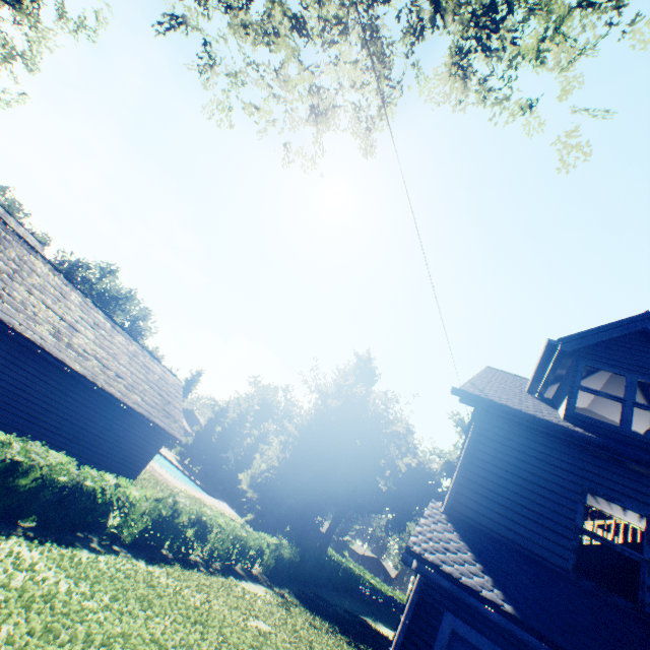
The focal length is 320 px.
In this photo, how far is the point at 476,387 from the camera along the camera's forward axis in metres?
8.30

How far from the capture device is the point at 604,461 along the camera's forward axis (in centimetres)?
626

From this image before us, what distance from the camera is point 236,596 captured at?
12.1 m

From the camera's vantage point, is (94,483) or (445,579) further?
(94,483)

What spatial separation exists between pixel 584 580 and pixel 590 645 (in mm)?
1332

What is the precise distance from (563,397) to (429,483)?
52.1m

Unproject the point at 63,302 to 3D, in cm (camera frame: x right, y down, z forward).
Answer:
(-940, -82, 1168)

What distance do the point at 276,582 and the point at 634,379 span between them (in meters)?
22.0

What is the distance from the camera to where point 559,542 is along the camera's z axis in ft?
18.6

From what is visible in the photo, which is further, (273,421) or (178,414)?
(273,421)

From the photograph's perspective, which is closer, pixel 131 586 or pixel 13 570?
pixel 13 570

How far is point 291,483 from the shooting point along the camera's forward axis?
33.6 m

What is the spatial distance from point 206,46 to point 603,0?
9.87 metres

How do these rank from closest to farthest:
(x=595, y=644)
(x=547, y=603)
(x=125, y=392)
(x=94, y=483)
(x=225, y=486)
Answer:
(x=595, y=644), (x=547, y=603), (x=94, y=483), (x=125, y=392), (x=225, y=486)

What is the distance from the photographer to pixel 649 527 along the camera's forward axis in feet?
18.1

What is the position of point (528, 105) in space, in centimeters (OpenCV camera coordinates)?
(455, -492, 727)

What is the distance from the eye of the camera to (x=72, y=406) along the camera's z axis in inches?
448

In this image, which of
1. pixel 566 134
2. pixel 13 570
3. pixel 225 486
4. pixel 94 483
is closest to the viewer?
pixel 13 570

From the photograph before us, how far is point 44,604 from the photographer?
555cm

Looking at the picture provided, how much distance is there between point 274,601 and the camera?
1455cm

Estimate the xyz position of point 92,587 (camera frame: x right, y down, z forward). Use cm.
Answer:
(-502, 568, 704)

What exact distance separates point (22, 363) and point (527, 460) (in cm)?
1380

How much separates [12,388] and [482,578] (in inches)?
511
